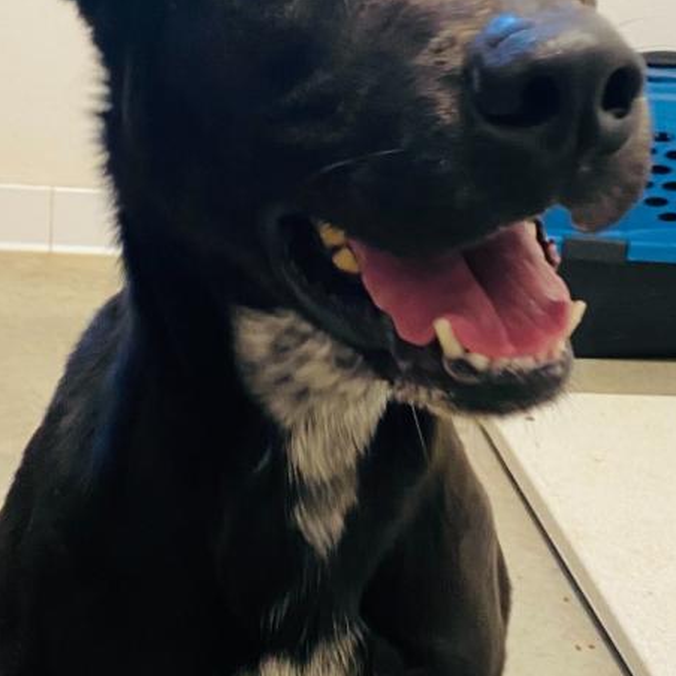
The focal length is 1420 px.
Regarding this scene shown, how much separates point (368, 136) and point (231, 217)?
125 mm

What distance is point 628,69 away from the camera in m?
0.73

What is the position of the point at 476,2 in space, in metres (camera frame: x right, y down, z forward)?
(0.07, -0.18, 0.77)

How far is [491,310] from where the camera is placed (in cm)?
86

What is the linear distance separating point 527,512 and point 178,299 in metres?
1.22

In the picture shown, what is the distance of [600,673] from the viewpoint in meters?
1.71

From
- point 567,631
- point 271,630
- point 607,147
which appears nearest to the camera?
point 607,147

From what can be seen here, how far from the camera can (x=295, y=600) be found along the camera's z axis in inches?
36.8

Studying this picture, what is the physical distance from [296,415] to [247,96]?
0.73 feet

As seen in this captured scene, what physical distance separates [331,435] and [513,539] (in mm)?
1070

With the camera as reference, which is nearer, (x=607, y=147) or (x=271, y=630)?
(x=607, y=147)

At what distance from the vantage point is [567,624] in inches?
70.8

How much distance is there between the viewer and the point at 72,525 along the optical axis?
3.09 ft

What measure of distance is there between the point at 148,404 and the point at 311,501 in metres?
0.13

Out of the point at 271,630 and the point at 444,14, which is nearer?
the point at 444,14

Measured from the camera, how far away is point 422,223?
76cm

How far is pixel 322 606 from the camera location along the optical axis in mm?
934

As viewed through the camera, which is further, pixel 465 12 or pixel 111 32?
pixel 111 32

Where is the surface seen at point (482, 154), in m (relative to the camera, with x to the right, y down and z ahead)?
(0.07, -0.09, 0.73)

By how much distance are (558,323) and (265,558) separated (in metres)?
0.25

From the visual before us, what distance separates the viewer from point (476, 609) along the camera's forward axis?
995mm

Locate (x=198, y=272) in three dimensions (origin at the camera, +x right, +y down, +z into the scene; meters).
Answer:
(-0.09, -0.04, 0.91)

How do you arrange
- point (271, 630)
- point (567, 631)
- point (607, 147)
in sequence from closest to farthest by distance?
1. point (607, 147)
2. point (271, 630)
3. point (567, 631)
